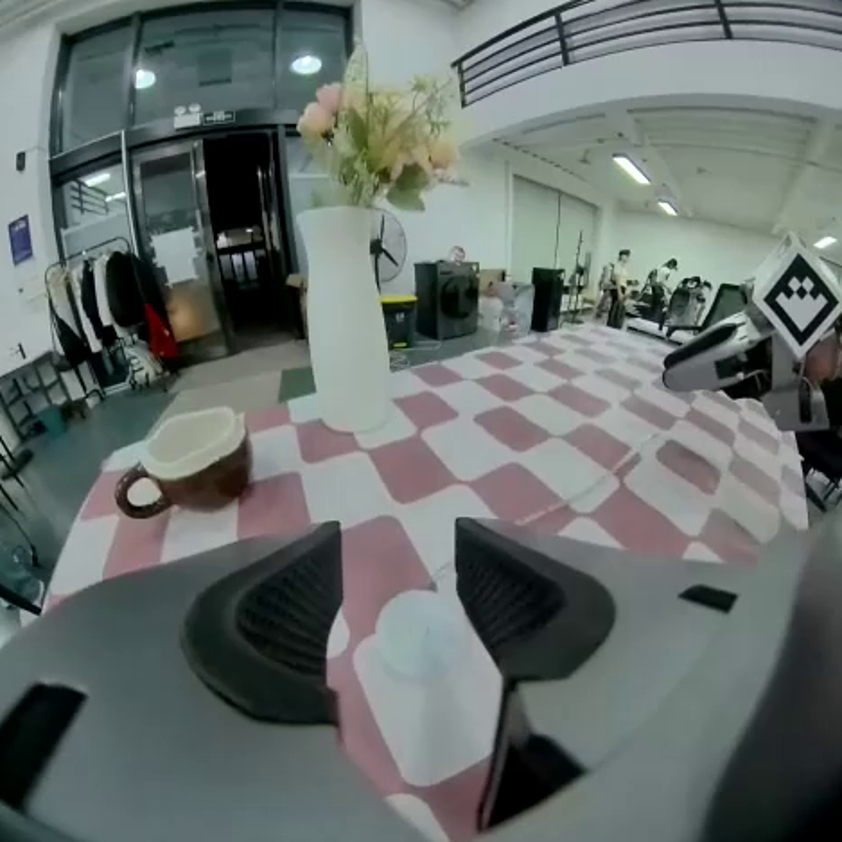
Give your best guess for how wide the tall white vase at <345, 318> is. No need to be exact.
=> ~8 cm
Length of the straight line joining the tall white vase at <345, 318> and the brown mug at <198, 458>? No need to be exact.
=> ~18 cm
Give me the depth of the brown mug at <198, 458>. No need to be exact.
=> ~19 cm
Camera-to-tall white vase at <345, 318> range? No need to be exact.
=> ~26 cm
